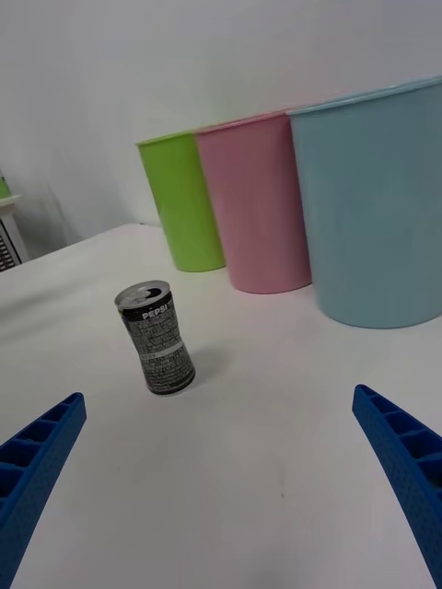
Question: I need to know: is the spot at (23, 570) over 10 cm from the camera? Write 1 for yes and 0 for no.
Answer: 1

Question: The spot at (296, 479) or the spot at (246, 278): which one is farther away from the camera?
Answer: the spot at (246, 278)

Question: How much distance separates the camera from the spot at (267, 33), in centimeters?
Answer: 50.2 cm

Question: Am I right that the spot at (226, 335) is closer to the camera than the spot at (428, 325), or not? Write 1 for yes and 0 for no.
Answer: 0

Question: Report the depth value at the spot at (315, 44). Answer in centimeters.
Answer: 46.0 cm

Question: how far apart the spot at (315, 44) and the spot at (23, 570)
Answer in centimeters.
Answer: 60.8 cm

